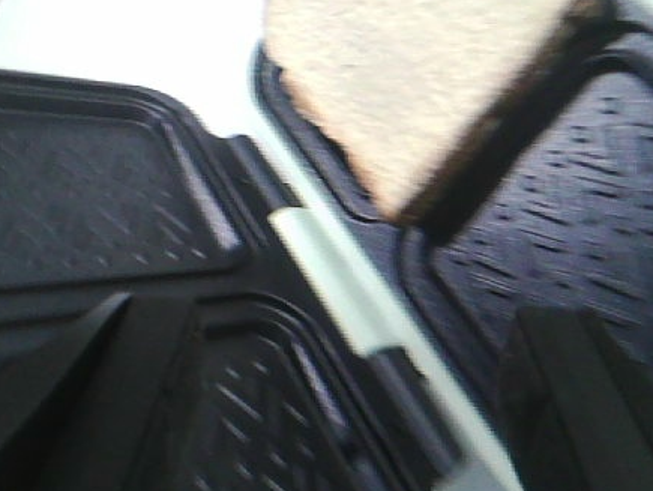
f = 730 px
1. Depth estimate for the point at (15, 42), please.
About 0.626 m.
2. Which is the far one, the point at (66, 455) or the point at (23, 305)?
The point at (23, 305) is deeper.
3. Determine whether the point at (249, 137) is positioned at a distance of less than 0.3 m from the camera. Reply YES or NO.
NO
